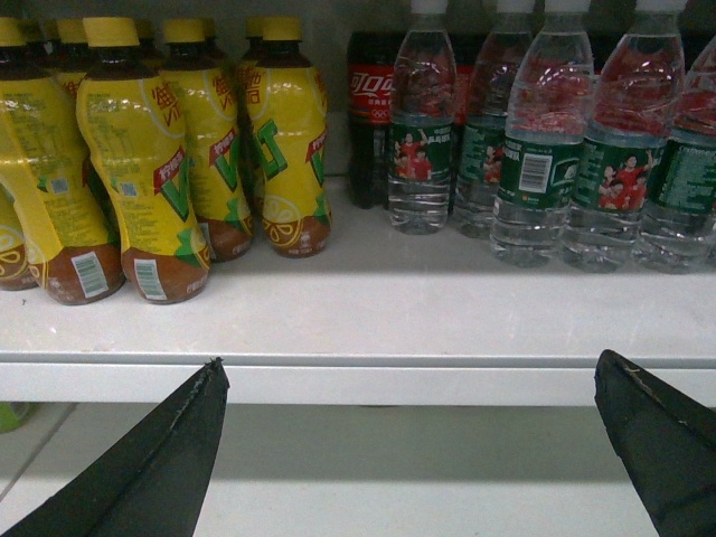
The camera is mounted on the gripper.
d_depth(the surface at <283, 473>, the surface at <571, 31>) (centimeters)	18.1
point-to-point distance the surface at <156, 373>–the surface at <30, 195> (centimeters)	15.4
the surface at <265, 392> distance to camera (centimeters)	32.1
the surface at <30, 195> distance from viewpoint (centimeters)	31.6
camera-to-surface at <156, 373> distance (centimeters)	31.6
